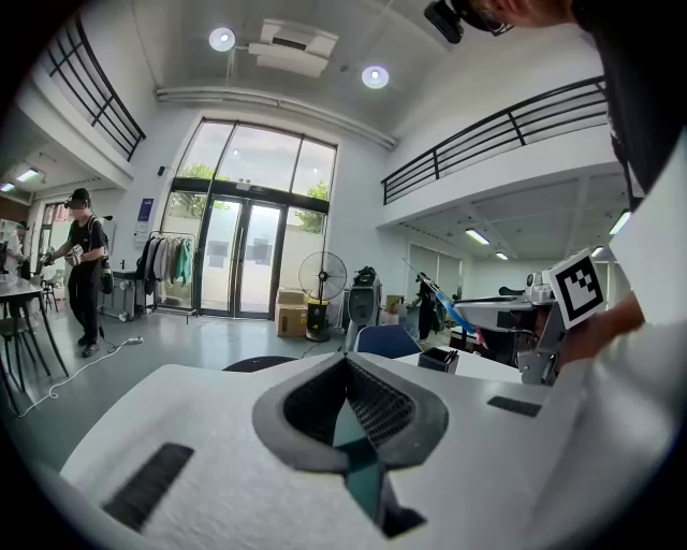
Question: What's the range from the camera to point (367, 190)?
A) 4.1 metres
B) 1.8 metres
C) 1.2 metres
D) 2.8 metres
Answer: A

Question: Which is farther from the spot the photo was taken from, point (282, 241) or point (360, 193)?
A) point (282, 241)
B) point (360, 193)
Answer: B

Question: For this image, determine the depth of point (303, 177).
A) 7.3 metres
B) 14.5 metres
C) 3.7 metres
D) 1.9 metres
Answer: C

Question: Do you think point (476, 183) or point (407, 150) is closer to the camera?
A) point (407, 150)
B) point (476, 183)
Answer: B

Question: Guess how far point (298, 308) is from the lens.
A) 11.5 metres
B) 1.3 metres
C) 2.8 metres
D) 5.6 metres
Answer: C

